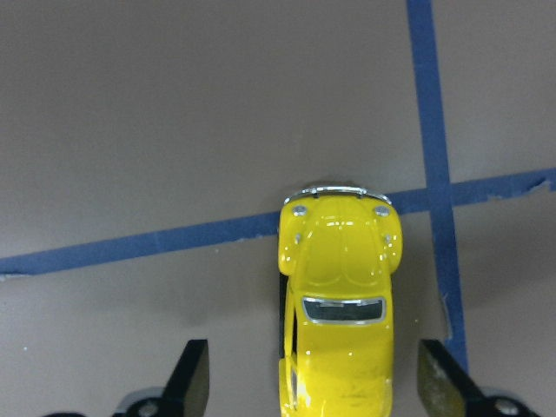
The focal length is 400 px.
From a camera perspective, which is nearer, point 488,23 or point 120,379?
point 488,23

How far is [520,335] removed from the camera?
0.180m

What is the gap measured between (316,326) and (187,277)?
0.064m

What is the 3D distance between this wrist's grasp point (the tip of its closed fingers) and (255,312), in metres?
0.032

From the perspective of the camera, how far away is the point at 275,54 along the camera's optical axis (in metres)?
0.162

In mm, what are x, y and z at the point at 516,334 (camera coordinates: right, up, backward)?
(106, -56, -180)

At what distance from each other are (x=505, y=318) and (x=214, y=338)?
5.12 inches

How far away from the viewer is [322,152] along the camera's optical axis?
0.551 feet

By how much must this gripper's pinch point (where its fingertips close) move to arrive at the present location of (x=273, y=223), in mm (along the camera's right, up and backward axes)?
(-15, 52, -12)

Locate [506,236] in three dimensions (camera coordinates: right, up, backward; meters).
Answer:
(0.097, -0.011, -0.174)

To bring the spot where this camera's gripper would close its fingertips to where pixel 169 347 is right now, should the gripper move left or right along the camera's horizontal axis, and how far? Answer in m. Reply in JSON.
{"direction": "left", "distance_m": 0.062}

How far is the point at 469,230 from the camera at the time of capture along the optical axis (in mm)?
173

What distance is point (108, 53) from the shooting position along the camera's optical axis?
0.161 meters

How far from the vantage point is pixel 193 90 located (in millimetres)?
164

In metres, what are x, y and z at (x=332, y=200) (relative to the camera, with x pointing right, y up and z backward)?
(0.020, 0.004, -0.158)

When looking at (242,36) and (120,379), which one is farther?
(120,379)

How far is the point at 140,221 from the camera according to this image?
0.563 ft

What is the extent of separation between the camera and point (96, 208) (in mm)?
171

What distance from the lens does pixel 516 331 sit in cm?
18.0

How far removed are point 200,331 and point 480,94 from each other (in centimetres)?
15.6

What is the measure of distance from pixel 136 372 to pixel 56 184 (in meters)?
0.090

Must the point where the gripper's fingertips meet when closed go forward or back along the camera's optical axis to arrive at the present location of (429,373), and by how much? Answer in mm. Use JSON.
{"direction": "back", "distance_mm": 22}

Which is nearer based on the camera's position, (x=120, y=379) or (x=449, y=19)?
(x=449, y=19)

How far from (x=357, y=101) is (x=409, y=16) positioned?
1.50 inches

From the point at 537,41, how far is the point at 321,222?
11.4 centimetres
